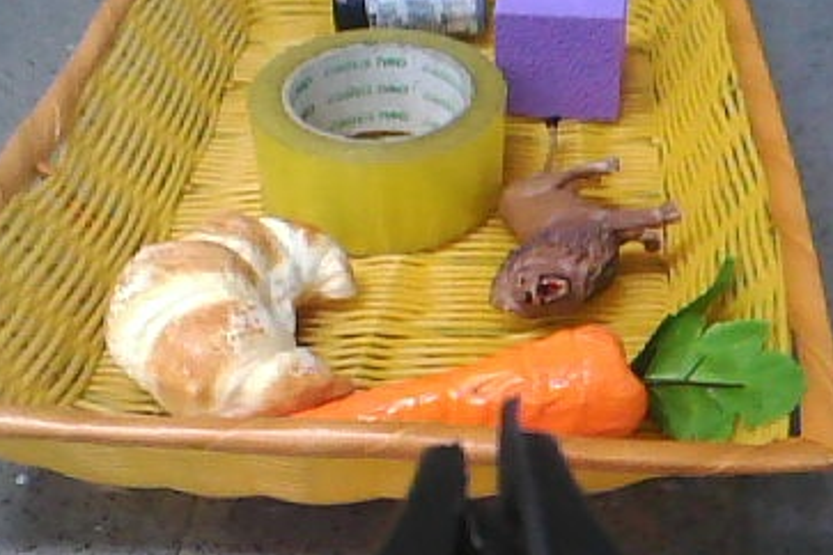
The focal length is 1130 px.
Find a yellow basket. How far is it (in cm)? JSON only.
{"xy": [53, 143], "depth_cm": 45.3}
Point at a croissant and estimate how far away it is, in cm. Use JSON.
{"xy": [228, 317], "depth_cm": 37.0}
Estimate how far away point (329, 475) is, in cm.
33.3
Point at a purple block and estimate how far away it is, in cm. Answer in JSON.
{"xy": [563, 33], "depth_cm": 51.7}
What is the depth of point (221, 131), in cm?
54.2
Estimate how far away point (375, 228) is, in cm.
45.8
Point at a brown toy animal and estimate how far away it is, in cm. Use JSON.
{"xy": [574, 248], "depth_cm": 42.1}
